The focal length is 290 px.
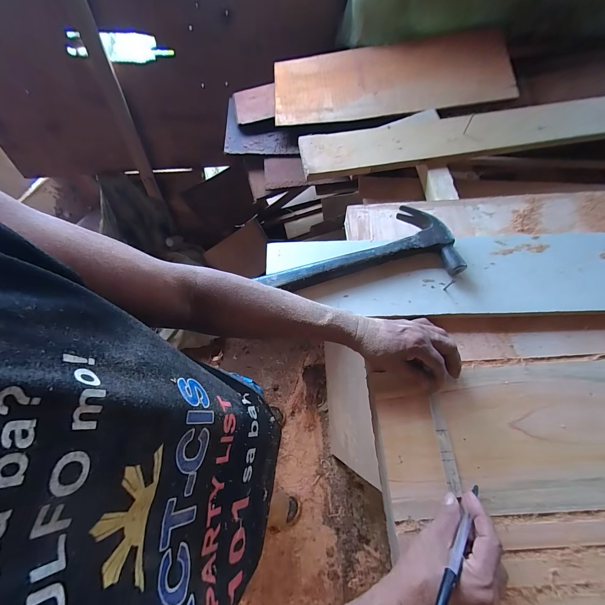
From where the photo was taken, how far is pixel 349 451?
37.54 inches

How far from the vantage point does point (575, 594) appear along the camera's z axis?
30.5cm

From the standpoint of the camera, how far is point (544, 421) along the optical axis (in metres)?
0.374

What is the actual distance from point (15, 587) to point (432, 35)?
1182 millimetres

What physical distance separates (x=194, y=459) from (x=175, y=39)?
3.216 ft

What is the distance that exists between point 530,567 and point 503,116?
2.728ft

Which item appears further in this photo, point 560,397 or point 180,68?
point 180,68

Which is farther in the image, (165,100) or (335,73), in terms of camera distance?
(165,100)

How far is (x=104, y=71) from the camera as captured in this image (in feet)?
2.538

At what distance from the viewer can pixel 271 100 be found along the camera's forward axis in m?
0.765

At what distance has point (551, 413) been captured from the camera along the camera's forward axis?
1.241 feet

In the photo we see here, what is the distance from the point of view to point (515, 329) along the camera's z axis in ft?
1.398

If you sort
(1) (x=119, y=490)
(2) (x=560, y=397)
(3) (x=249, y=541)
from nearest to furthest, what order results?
(1) (x=119, y=490) → (3) (x=249, y=541) → (2) (x=560, y=397)

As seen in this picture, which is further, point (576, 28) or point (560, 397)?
point (576, 28)

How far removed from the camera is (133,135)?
0.936 metres

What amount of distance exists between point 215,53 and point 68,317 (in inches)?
36.33

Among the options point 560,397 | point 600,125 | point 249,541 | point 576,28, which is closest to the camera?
point 249,541

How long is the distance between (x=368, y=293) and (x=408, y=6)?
2.529ft

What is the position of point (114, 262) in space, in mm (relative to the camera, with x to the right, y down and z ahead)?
(-158, -34, 242)

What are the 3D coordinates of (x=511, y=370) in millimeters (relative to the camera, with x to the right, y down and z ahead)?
(292, 95, 403)

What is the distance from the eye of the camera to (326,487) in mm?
1123

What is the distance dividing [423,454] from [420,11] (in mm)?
1001

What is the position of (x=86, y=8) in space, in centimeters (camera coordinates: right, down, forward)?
(-49.1, -66.9, 65.5)
